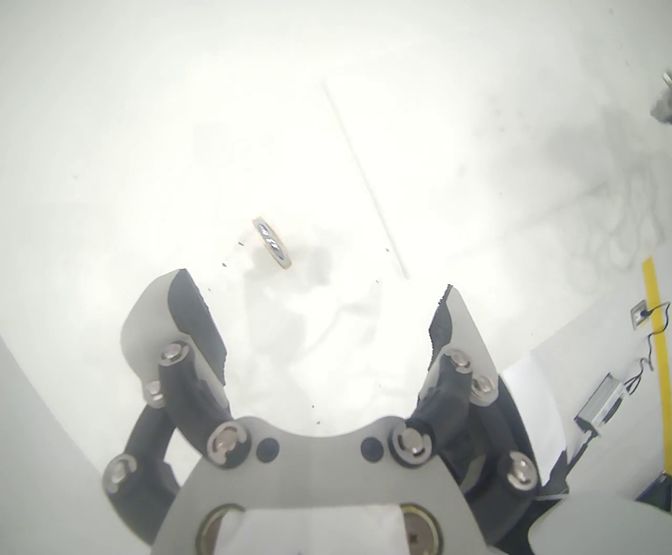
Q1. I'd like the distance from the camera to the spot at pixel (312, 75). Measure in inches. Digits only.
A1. 8.4

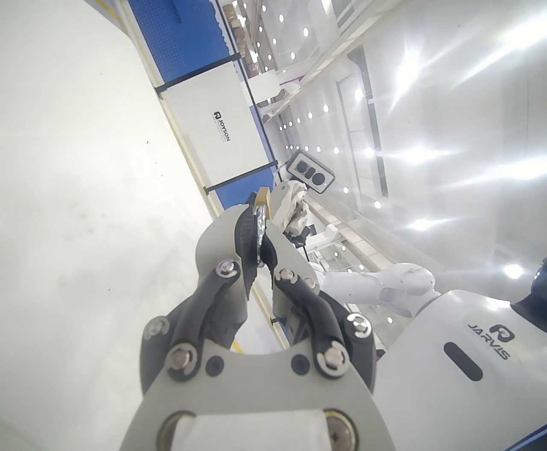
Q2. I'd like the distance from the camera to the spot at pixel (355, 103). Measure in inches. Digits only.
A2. 217.0

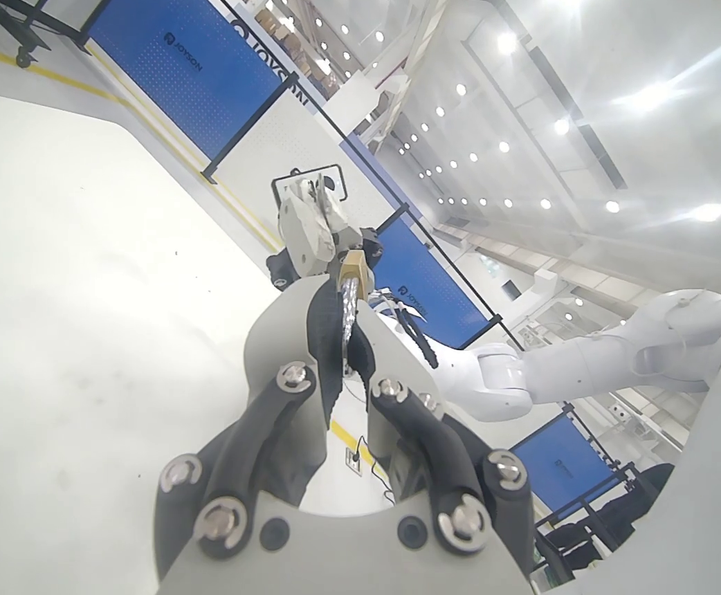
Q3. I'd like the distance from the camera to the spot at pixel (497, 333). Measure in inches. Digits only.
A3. 134.2

